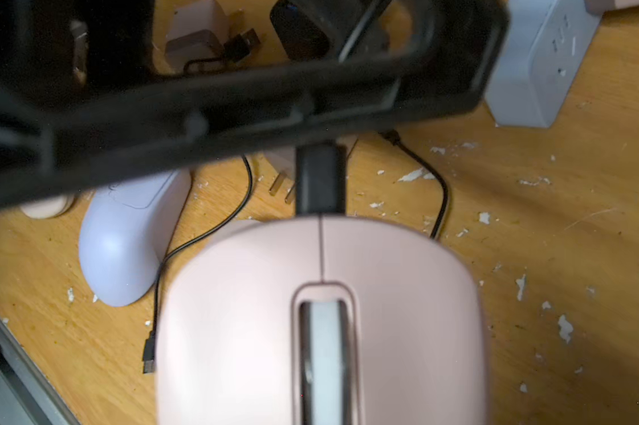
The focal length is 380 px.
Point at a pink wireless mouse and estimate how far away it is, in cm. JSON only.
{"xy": [322, 364], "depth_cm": 6.0}
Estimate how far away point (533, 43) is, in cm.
16.6
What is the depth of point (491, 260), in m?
0.192
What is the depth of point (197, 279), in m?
0.065
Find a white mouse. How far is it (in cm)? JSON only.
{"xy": [132, 215], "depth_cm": 24.3}
